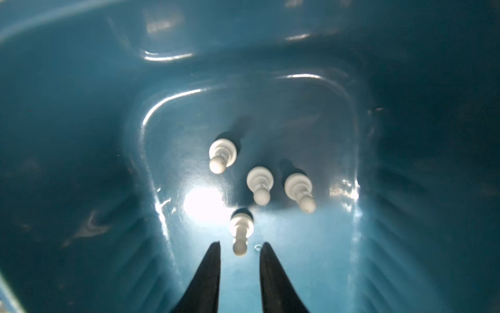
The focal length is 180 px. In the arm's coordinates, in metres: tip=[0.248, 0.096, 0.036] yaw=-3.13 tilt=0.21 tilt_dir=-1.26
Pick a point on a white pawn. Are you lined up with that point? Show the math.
White pawn: at (242, 226)
Going straight down, the gripper lands at: (239, 245)
Error right in the picture ≈ 0.001 m
Error up in the picture ≈ 0.001 m
Picture right, in the arm's axes = (cos(yaw), sin(yaw)) = (cos(-3.13), sin(-3.13)) = (-1.000, -0.012)
Picture up, in the arm's axes = (-sin(yaw), cos(yaw)) = (0.012, -1.000)
Move = error right × picture right + error up × picture up = 0.001 × (-1.000, -0.012) + 0.001 × (0.012, -1.000) = (-0.001, -0.001) m
Target = tip + move = (0.248, 0.096) + (-0.001, -0.001) = (0.247, 0.095) m
Length of the move = √((-0.001)² + (-0.001)²) = 0.001 m
Lined up (within 0.02 m)? 0.001 < 0.02, so yes
